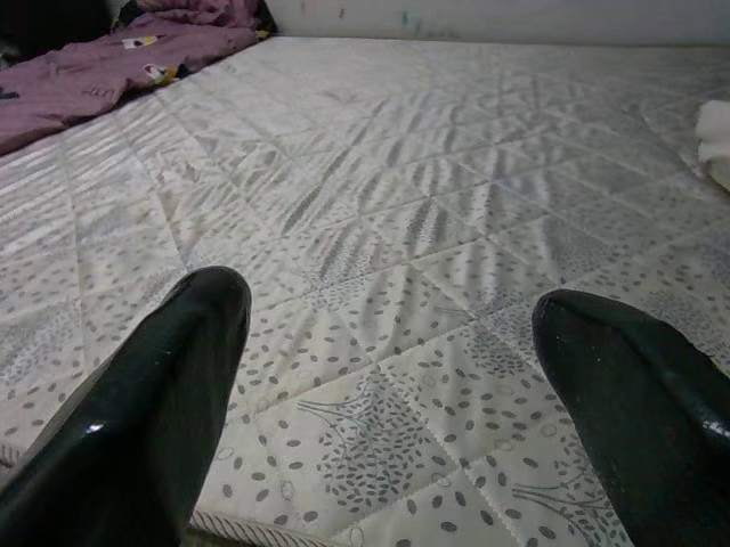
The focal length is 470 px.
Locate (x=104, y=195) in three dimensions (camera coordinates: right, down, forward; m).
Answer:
(-0.339, -0.101, 0.597)

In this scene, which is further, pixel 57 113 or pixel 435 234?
pixel 57 113

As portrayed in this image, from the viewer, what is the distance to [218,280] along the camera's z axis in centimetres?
9.2

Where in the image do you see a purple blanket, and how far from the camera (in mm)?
(104,68), 1020 mm

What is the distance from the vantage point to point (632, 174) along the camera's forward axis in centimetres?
61.0

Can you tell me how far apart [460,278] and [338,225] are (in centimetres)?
15.5

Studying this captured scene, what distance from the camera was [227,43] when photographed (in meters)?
1.200

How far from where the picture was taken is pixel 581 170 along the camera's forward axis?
2.042 feet

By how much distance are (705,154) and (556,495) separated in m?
0.512

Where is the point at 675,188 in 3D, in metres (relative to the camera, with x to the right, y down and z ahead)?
(0.387, -0.107, 0.580)

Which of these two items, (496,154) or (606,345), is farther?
(496,154)

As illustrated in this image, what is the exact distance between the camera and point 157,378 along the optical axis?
0.062 metres

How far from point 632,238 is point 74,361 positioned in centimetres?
53.6

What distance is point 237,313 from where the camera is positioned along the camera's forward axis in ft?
0.310

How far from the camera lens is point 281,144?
2.328 ft

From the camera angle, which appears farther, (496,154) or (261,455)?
(496,154)

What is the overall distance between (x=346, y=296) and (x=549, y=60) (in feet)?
3.146

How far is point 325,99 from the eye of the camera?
2.888 ft
